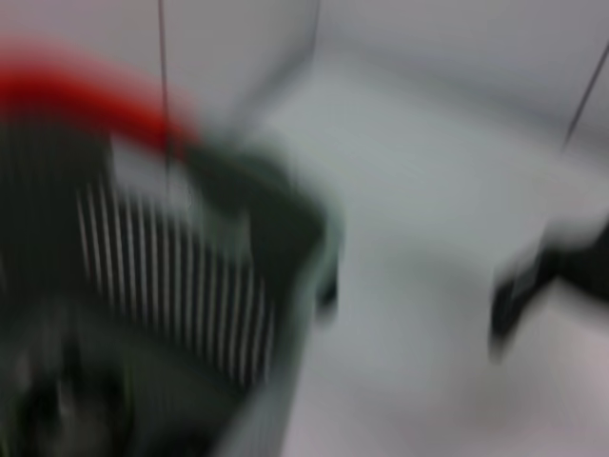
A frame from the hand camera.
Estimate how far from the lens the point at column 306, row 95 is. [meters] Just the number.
0.706
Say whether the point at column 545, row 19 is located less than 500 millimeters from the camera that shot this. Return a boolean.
False
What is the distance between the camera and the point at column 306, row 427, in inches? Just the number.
15.9
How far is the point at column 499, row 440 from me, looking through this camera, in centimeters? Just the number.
41.7
